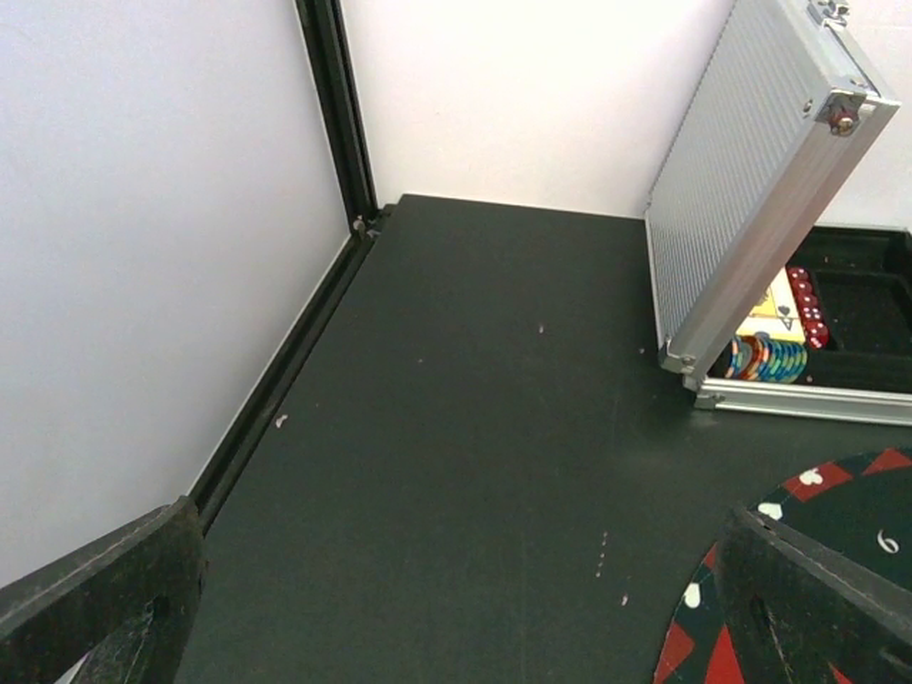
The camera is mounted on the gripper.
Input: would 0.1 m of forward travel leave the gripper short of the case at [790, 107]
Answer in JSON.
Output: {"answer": true}
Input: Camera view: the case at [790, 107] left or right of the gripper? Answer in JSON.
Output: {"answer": "right"}
